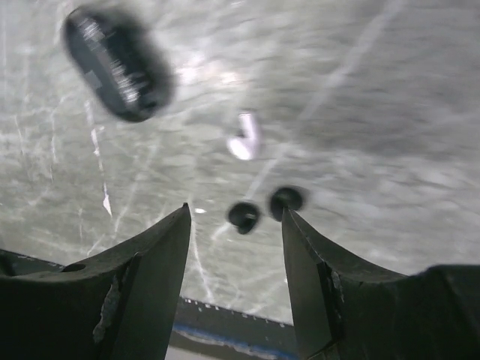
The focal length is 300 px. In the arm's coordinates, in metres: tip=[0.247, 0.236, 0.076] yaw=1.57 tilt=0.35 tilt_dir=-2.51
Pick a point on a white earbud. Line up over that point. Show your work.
White earbud: pixel (244, 146)
Where the gripper would land: (258, 153)
Error right in the image ~ -0.010 m
Error up in the image ~ 0.004 m
Image right, in the arm's axes = (cos(yaw), sin(yaw)) = (cos(1.57), sin(1.57)) = (0.001, 1.000)
Image up, in the arm's axes = (-sin(yaw), cos(yaw)) = (-1.000, 0.001)
Move = error right * image right + error up * image up = -0.010 * (0.001, 1.000) + 0.004 * (-1.000, 0.001) = (-0.004, -0.010) m
Target = tip + move = (0.247, 0.236) + (-0.004, -0.010) = (0.243, 0.226) m
Distance to move = sqrt((-0.004)**2 + (-0.010)**2) = 0.011 m
Already lined up (within 0.02 m)? 0.011 < 0.02, so yes
